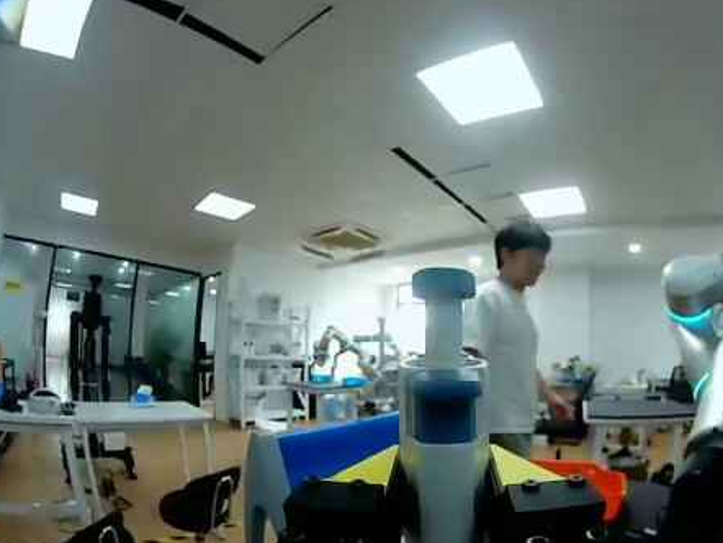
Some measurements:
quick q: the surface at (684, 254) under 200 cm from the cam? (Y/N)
N.
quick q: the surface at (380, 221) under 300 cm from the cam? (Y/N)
N.
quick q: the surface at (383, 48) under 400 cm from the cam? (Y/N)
Y.
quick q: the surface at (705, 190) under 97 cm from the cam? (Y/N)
N.
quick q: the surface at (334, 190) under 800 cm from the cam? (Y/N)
Y.
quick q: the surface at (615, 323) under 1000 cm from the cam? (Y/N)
Y.
